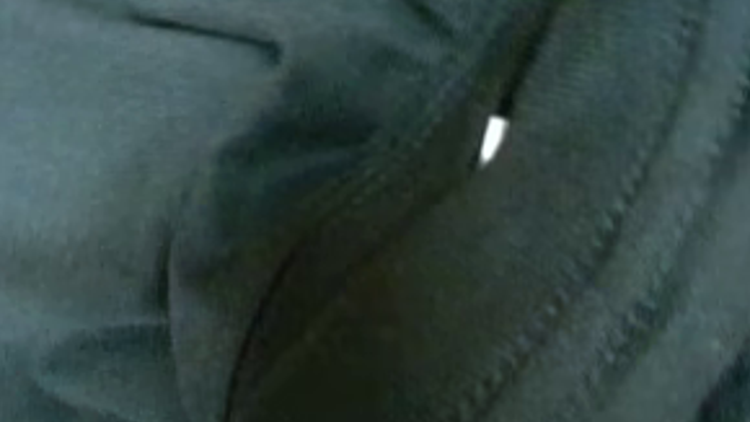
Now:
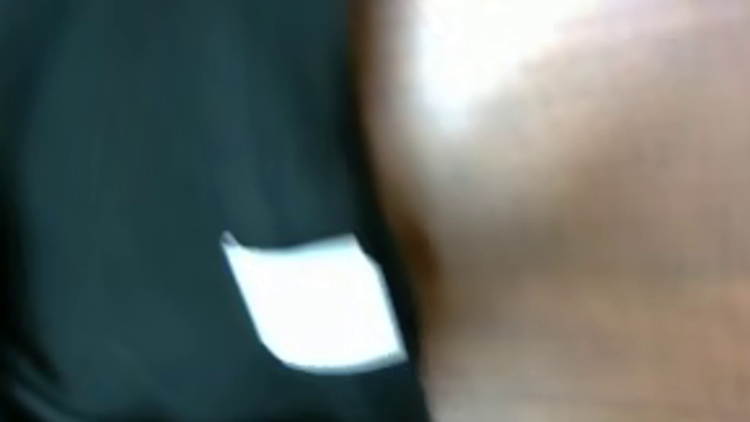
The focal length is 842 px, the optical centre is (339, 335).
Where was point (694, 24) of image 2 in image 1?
out of view
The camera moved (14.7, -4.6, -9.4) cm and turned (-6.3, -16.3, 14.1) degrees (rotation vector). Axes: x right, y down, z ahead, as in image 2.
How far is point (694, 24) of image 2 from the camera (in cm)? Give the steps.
Same point in image 1: out of view, so can't triangulate
Estimated depth ≈ 21.0 cm
